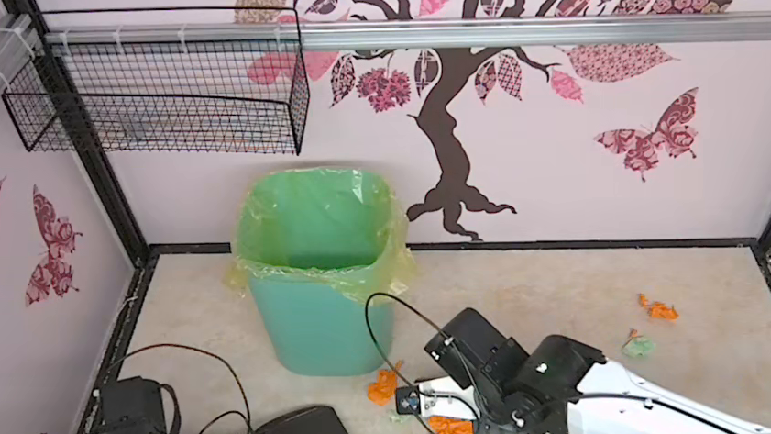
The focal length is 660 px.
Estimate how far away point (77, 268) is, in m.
1.067
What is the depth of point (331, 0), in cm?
92.3
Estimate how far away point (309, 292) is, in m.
0.865
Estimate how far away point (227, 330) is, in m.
1.117
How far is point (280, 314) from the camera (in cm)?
96.8
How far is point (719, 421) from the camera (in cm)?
51.2
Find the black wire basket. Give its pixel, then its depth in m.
(250, 97), 0.819 m
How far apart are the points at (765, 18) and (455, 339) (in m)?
0.708
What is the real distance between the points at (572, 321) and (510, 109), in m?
0.365
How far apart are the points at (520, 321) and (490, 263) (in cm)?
14.3
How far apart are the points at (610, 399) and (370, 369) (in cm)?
56.6
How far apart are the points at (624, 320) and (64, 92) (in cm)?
94.6
